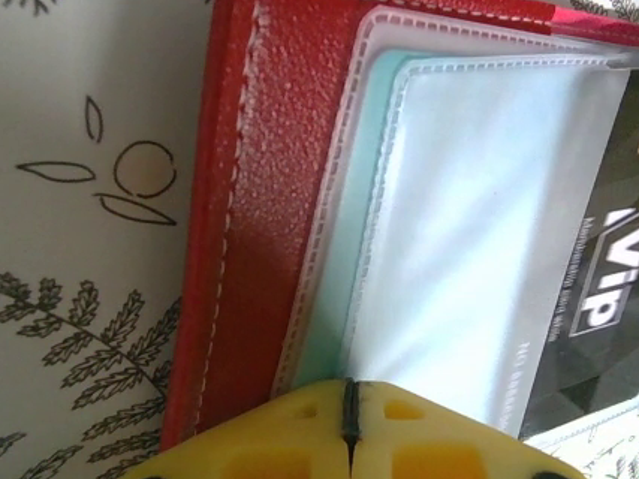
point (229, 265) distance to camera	0.071 m
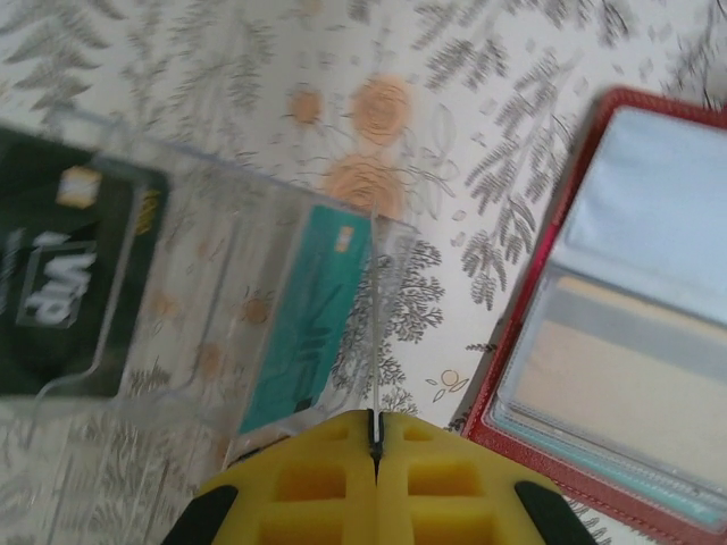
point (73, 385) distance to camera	0.155 m
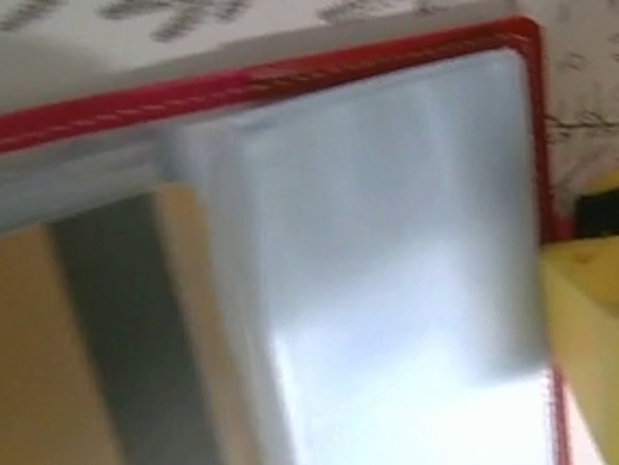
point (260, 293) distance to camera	0.121 m
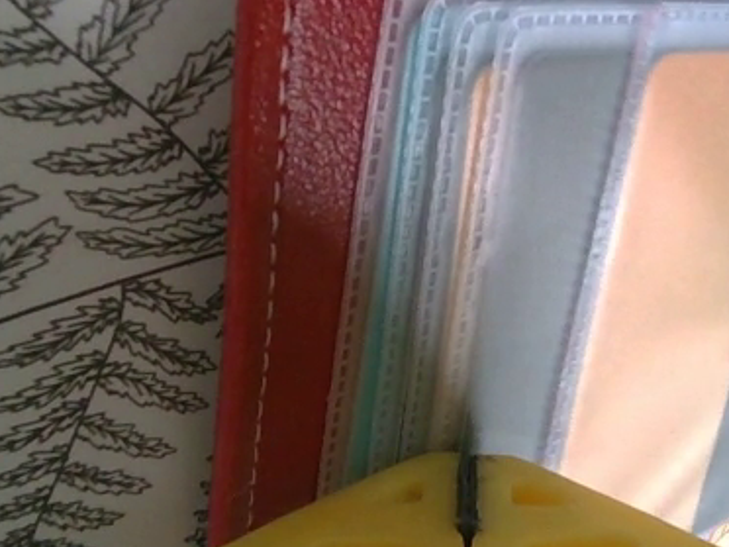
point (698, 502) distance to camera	0.123 m
